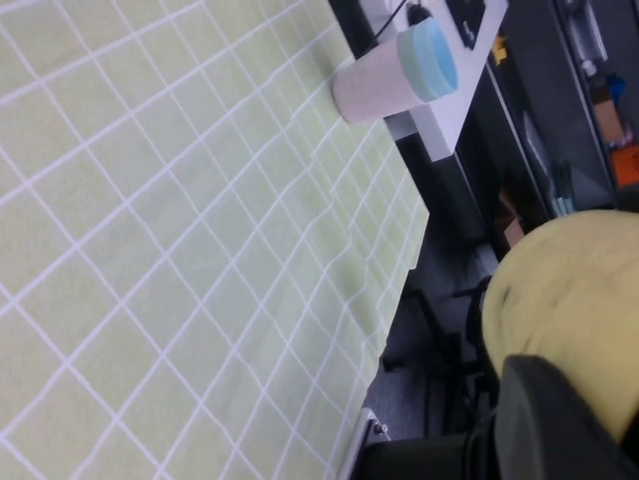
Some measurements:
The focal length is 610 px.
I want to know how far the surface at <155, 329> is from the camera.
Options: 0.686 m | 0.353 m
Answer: 0.353 m
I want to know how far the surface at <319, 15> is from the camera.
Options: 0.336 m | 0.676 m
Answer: 0.676 m
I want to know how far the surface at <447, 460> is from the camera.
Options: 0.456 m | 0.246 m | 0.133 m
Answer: 0.456 m
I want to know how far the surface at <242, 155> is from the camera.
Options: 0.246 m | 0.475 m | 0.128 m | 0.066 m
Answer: 0.475 m
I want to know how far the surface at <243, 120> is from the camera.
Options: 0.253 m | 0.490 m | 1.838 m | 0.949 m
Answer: 0.490 m
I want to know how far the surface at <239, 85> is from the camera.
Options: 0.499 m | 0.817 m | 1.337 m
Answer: 0.499 m
